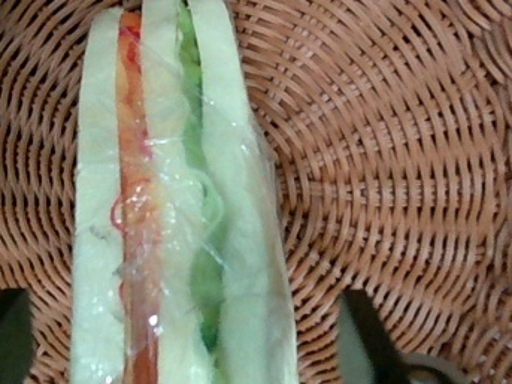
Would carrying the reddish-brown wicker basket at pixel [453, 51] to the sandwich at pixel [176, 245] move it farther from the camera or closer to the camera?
closer

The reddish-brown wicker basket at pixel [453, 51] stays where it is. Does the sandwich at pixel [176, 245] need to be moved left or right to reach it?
right

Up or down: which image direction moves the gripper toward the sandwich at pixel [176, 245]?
up

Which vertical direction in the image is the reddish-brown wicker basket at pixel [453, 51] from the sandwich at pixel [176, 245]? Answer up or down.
up

